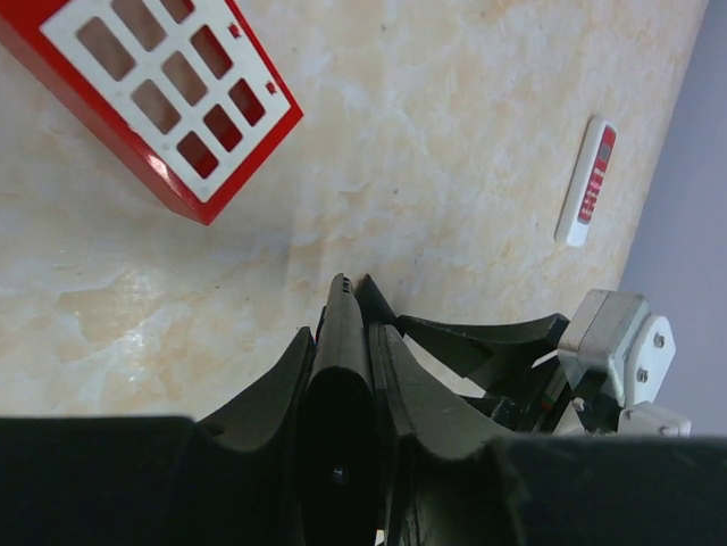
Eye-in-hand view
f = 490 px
Tell me how far into the scene point (435, 98) sits, measured from the camera. (in cm) Tell me briefly.
Roughly 32.0 cm from the viewpoint.
What's the distance to point (489, 179) from the camera position? (in cm) Tell me briefly.
I'd estimate 39.7 cm.
Is point (576, 41) at less than 70 cm from the camera?
yes
Between point (374, 52) and point (491, 23), what's closest to the camera? Tell me briefly.
Point (374, 52) sits closer.
Q: distance between point (374, 52) and point (435, 51)? (in cm) Tell me briefly.
It comes to 5.6 cm.
If I'm looking through this camera, how far away is point (435, 51)? (in cm) Tell me briefly.
Approximately 30.7 cm.
